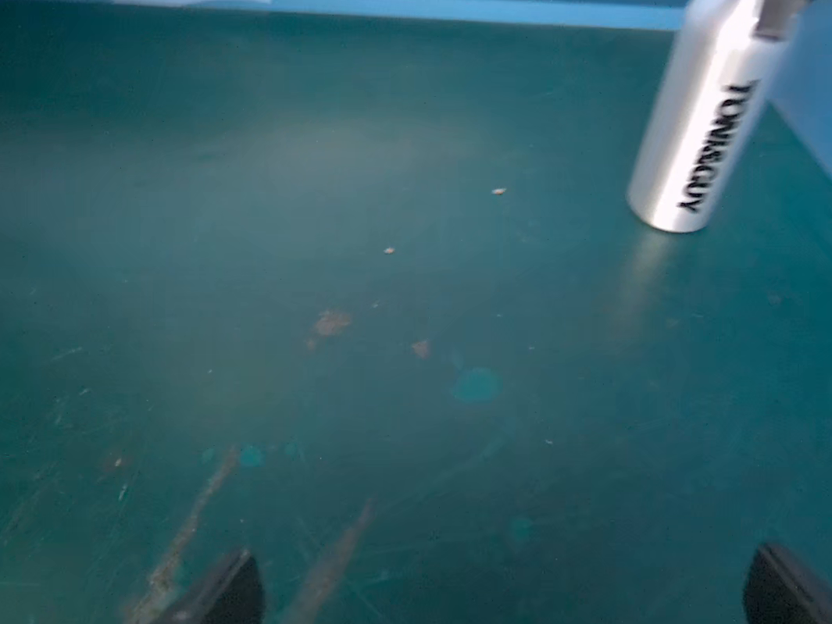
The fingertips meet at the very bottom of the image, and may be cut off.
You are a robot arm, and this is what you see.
**left shift needed to align gripper with the silver bottle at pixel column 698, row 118?**
no

**What is the forward (approach-axis) distance from the jaw tips to the silver bottle?**
about 8.1 inches

**Camera frame question: should the TCP go up or down to point at the silver bottle?**
up

